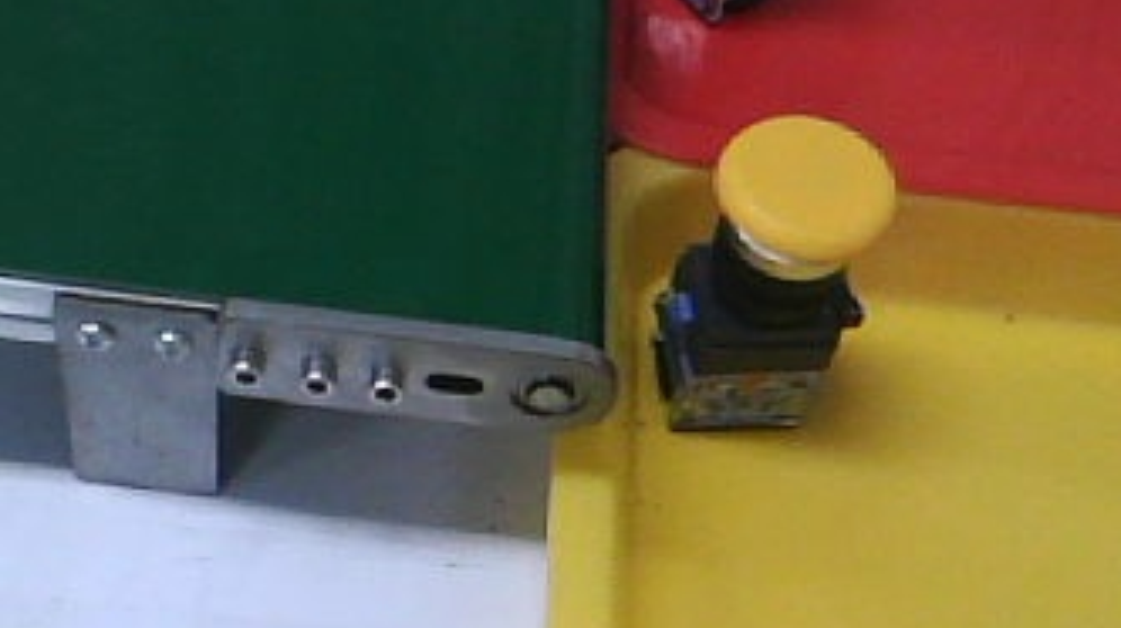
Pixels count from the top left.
If this picture were projected onto a translucent screen, which side would the yellow button at (805, 190) be on for someone watching from behind it: left or right? left
On which side should I place a label so it sits over the yellow button at (805, 190), right or left? right
